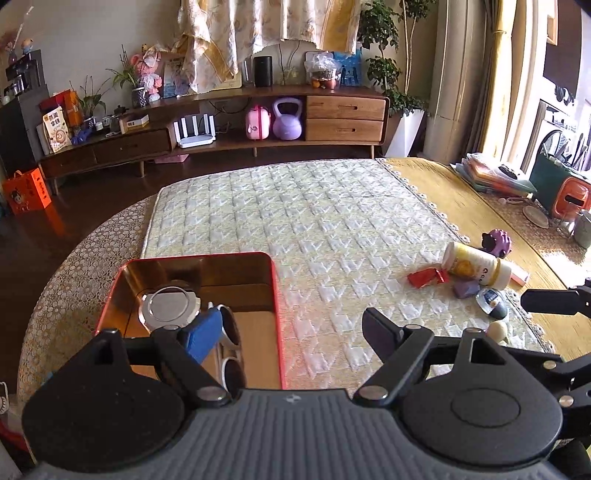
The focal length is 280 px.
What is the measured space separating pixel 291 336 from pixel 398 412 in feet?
0.829

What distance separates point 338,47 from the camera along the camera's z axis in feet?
4.640

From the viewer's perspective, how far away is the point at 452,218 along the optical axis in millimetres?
471

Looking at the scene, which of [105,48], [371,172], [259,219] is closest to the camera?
[259,219]

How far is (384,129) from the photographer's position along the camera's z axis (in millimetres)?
1612

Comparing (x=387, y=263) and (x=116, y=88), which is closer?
(x=387, y=263)

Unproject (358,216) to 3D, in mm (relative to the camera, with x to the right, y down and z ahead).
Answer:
(114, -50, 464)

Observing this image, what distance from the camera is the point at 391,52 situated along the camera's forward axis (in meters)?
1.412

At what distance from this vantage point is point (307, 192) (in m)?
0.523

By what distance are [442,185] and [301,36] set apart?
1.395 m

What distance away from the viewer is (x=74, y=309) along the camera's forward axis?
30.6 centimetres

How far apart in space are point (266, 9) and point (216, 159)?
3.565ft

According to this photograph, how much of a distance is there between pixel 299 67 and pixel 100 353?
1991mm

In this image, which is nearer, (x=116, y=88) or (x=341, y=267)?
(x=341, y=267)

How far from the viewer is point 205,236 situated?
42.4 cm

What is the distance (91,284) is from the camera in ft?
1.128

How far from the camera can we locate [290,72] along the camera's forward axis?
1.631 m

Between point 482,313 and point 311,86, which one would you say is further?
point 311,86

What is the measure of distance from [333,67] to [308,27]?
0.303 meters

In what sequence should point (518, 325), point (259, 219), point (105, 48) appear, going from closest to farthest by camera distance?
point (518, 325), point (259, 219), point (105, 48)

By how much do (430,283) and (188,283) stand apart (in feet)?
1.033

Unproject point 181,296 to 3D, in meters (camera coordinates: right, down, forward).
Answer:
(-0.125, 0.057, 0.292)

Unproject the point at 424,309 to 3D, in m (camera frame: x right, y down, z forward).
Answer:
(0.166, 0.080, 0.315)
